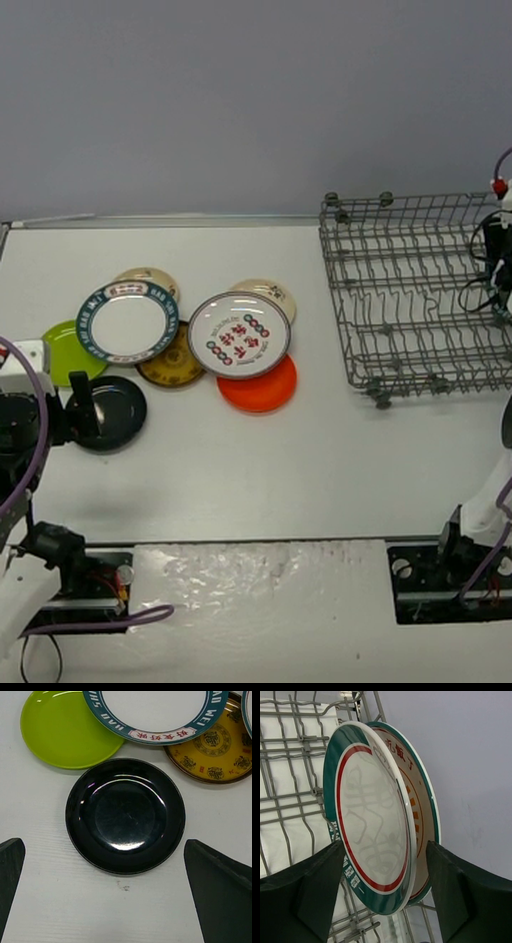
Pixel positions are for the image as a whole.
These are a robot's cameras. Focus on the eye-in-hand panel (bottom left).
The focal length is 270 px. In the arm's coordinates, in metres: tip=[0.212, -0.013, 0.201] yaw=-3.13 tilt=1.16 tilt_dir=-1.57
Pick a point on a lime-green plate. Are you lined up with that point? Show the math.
Lime-green plate: at (64, 725)
Spot straight below the gripper: (106, 869)
Error right in the picture ~ -0.063 m
Error up in the picture ~ 0.201 m
Picture right, in the arm's axes = (cos(yaw), sin(yaw)) = (cos(-3.13), sin(-3.13)) = (-1.000, -0.012)
Picture up, in the arm's axes = (-sin(yaw), cos(yaw)) = (0.012, -1.000)
Move = error right * picture right + error up * picture up = -0.063 * (-1.000, -0.012) + 0.201 * (0.012, -1.000) = (0.065, -0.200) m
New position = tip + move = (0.212, -0.013) + (0.065, -0.200) = (0.277, -0.213) m
Length of the move = sqrt(0.065**2 + (-0.200)**2) = 0.210 m
Lined up (within 0.02 m)? 0.210 >= 0.02, so no
